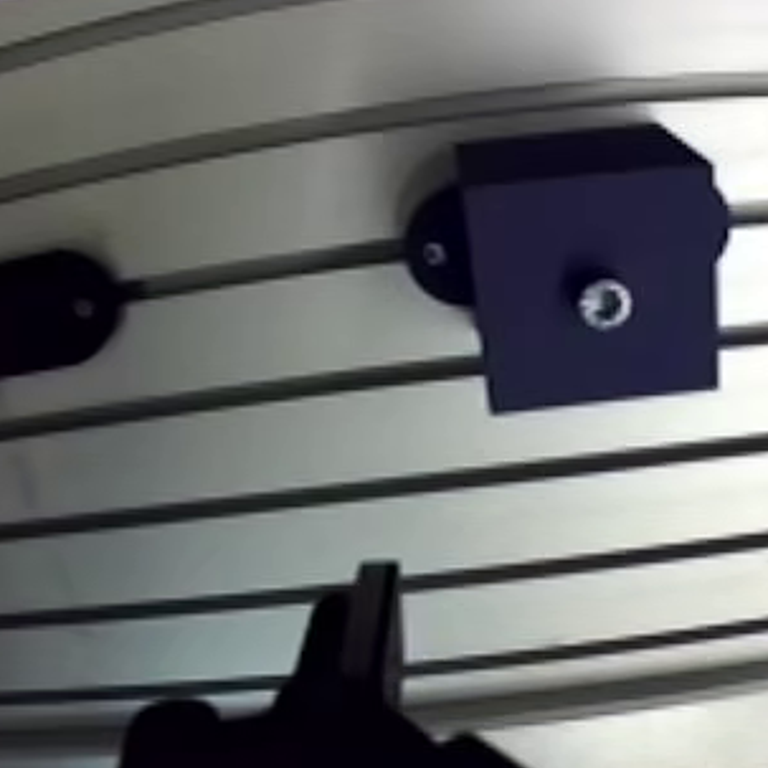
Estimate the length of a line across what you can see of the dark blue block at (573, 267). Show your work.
Actual size: about 7.7 cm
Edge pixels: (470, 279), (722, 250)
Size in the image = sqrt((722 - 470)^2 + (279 - 250)^2) = 254 px
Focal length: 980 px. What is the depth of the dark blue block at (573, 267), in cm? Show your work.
Depth = focal length * actual size / size in the image = 980 * 7.7 / 254 = 29.7 cm
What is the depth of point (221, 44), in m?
0.310
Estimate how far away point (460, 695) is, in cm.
46.1
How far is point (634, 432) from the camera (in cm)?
39.4
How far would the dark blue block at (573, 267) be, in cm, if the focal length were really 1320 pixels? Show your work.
Depth = focal length * actual size / size in the image = 1320 * 7.7 / 254 = 40.0 cm
